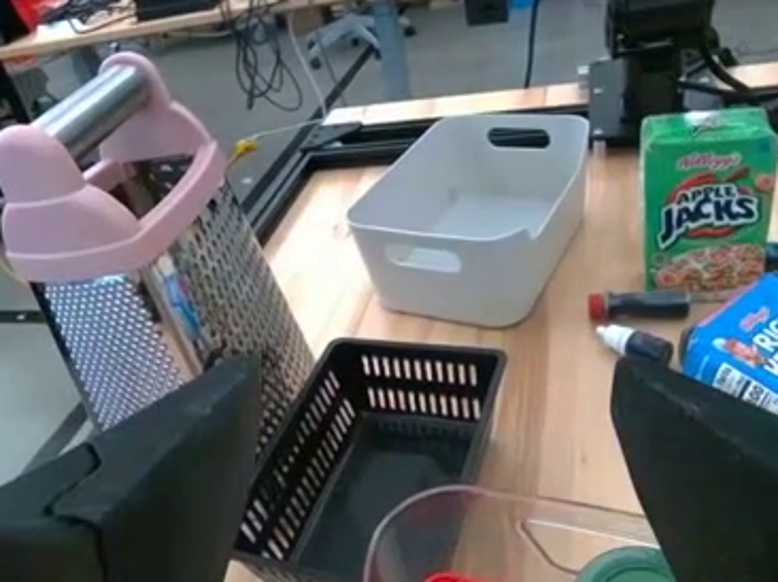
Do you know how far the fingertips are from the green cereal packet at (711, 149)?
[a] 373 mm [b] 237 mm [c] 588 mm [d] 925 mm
a
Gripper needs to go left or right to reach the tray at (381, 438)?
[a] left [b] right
a
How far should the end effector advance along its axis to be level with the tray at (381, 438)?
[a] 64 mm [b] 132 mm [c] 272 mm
c
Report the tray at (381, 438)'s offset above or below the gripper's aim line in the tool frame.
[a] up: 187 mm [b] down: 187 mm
b
